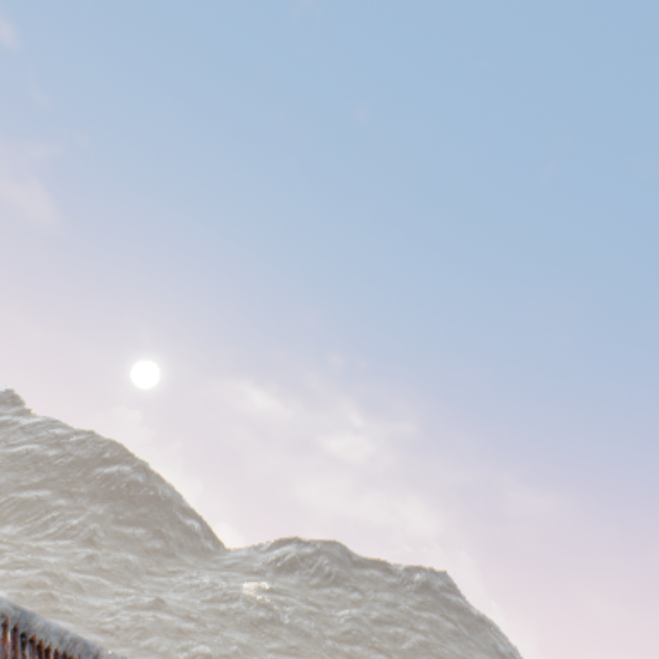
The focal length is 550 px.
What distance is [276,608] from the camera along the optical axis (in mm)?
79893

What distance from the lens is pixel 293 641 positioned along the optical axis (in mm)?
73614

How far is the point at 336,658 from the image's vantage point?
74.0 m

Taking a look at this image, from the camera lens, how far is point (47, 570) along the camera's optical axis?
6459cm

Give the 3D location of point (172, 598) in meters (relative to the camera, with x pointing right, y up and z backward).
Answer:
(-22.37, -37.01, -74.38)

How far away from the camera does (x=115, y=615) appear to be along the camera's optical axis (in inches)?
2414

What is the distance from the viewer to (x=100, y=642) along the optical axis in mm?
53472

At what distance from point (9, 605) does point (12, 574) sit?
2792 inches

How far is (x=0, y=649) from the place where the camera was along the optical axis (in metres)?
5.57

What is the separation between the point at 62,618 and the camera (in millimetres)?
55598

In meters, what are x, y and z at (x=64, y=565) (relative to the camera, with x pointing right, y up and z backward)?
(-36.96, -32.42, -72.08)

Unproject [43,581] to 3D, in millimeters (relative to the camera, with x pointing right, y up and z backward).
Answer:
(-34449, -29920, -62184)

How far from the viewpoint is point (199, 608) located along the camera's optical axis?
72417 millimetres

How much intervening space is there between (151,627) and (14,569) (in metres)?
19.3
